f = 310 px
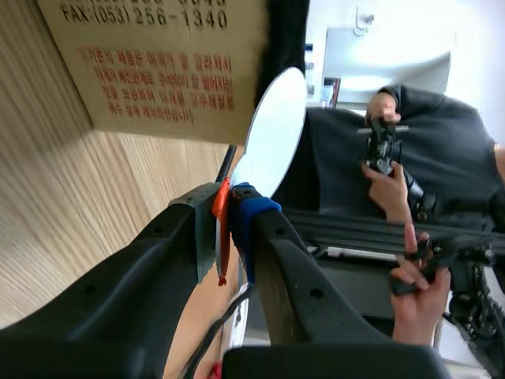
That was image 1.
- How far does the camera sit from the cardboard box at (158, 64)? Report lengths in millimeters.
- That's 139 mm.
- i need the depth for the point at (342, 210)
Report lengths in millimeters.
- I'd say 792 mm.
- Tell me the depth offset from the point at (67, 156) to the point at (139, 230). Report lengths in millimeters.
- 81 mm farther.
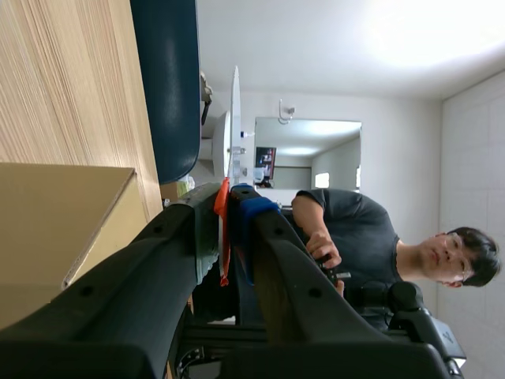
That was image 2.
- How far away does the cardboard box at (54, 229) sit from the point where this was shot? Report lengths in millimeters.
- Its depth is about 160 mm.
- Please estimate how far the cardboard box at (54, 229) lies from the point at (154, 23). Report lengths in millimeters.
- Just about 422 mm.
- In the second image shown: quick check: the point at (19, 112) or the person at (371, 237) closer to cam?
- The closer one is the point at (19, 112).
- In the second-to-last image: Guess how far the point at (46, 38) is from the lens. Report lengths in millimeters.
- Roughly 140 mm.
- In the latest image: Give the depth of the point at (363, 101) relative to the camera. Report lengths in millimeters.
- Roughly 2564 mm from the viewpoint.
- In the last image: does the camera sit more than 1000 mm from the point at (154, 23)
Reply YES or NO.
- NO
